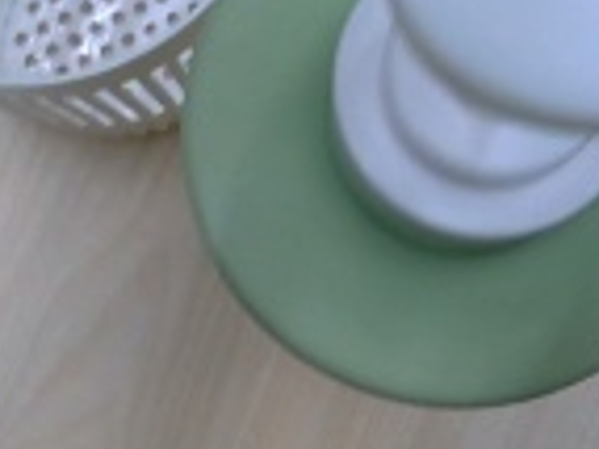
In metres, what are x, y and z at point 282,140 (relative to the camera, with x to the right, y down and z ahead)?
(-0.002, -0.012, 0.128)

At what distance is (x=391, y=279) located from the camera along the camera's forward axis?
12.5 centimetres

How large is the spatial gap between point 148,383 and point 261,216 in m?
0.193

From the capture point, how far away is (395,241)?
12.3 cm

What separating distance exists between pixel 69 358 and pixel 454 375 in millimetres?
213

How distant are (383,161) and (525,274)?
0.032 metres

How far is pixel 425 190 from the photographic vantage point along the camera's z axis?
0.103 m

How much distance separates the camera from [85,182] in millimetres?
317

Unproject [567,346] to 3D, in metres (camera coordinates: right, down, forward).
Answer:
(0.037, 0.017, 0.124)

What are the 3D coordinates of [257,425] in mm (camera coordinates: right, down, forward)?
(-14, 68, 305)

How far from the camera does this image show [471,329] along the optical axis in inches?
4.89

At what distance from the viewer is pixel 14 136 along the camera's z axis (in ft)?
1.049

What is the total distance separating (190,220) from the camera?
12.33 inches

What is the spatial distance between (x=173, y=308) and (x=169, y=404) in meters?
0.033

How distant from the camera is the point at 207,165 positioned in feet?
0.432

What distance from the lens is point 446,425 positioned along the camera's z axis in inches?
11.89
